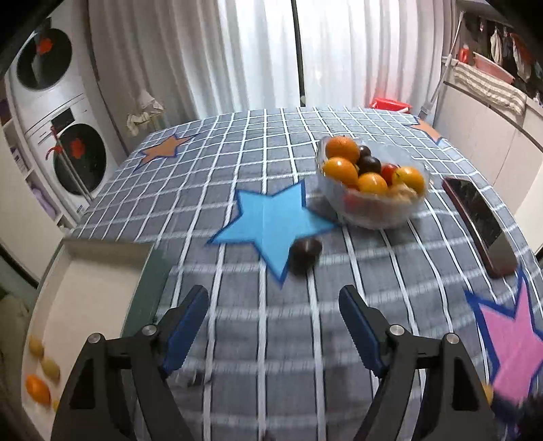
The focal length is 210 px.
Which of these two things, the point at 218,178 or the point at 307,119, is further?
the point at 307,119

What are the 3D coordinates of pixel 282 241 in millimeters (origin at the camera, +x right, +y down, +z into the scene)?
(8, 9, 193)

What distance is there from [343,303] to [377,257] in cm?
8.6

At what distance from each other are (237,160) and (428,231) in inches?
10.70

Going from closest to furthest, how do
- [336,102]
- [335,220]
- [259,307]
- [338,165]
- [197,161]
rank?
1. [259,307]
2. [338,165]
3. [335,220]
4. [197,161]
5. [336,102]

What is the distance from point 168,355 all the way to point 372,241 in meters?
0.182

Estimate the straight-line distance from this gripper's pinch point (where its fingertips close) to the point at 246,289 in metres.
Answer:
0.042

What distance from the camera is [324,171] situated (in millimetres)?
188

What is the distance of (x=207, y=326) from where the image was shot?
145 mm

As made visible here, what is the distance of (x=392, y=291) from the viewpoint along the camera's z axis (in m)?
0.147

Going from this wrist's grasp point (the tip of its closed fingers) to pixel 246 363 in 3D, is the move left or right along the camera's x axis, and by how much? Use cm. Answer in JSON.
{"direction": "left", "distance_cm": 1.9}

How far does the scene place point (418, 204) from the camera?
157 mm

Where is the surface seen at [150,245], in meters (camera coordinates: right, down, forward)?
(-0.108, 0.012, 0.160)

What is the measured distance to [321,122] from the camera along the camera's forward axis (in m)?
0.379

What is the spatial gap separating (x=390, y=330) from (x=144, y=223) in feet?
0.893

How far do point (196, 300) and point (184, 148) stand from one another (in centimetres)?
35.9

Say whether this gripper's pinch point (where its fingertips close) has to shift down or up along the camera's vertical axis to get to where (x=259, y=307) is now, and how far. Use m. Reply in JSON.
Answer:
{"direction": "down", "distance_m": 0.023}

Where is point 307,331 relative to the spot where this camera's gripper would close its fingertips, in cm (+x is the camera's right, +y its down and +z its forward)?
(2.5, 3.7, 0.7)

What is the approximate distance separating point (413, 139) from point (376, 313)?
40.4cm

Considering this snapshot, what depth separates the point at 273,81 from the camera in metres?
1.130

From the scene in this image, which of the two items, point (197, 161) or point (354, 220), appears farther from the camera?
point (197, 161)

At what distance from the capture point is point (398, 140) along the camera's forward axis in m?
0.319

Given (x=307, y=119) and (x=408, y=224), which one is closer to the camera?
(x=408, y=224)

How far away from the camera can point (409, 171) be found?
6.43 inches

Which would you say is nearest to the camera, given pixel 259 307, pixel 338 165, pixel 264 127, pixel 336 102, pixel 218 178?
pixel 259 307

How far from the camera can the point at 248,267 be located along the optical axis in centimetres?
17.9

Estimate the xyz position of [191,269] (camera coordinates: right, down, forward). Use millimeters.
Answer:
(-76, 35, 182)
